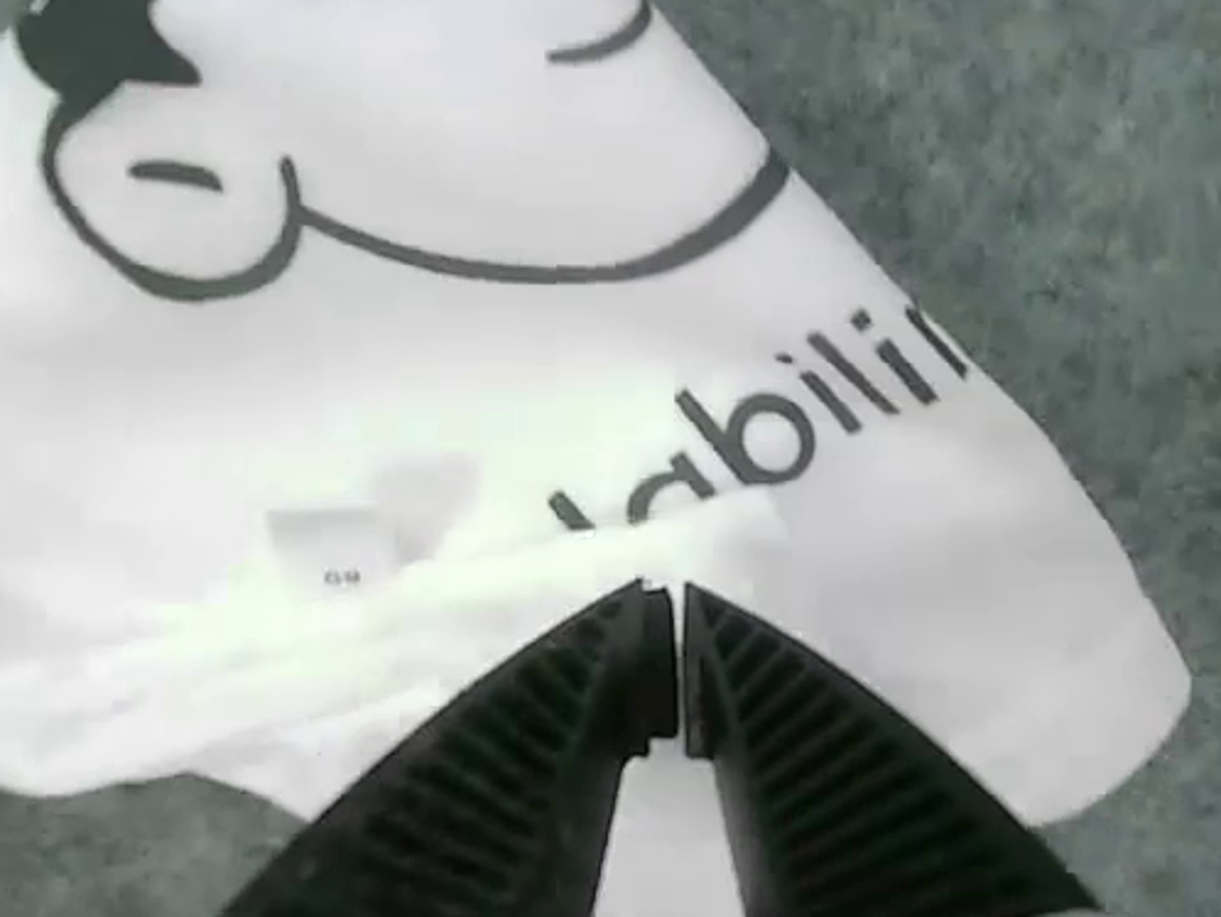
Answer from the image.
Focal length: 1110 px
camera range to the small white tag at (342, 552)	16 centimetres
